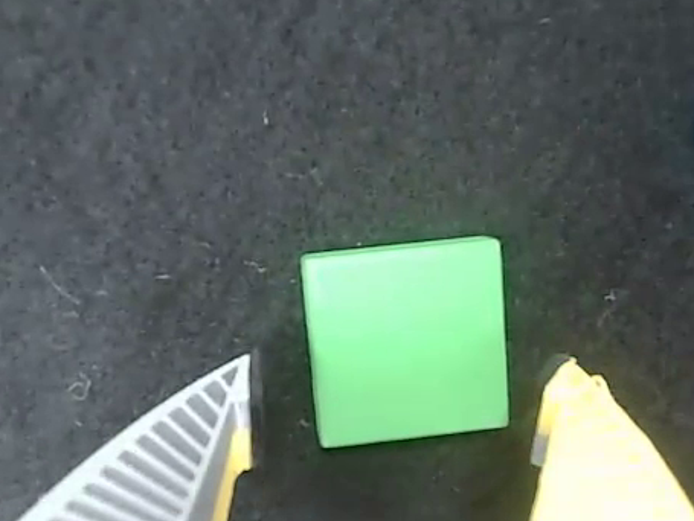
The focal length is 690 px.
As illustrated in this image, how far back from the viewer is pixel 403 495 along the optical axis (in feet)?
0.477

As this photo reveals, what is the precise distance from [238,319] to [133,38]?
0.189 feet

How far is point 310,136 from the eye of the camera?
0.137m

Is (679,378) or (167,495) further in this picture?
(679,378)

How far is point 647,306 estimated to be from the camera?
14.8cm

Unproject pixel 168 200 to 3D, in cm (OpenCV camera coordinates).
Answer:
(-3.5, -1.2, 13.4)

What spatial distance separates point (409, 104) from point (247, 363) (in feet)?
0.197

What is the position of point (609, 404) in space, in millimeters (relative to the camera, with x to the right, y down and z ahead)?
(44, 24, 118)

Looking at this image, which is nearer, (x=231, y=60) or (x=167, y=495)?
(x=167, y=495)

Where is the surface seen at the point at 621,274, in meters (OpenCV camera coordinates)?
(0.057, 0.003, 0.146)

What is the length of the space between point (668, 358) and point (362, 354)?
6.8cm

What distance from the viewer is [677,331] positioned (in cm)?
14.9

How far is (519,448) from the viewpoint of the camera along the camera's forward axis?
14.7 cm

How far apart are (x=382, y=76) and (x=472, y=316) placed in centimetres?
5.0

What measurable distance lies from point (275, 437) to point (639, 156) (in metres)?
0.094

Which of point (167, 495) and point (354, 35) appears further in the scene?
point (354, 35)

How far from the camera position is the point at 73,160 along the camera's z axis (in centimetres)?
13.2

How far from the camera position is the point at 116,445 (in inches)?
3.96

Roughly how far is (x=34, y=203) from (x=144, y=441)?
5.7 cm

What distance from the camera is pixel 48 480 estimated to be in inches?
5.36

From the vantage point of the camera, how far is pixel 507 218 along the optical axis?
0.143 meters
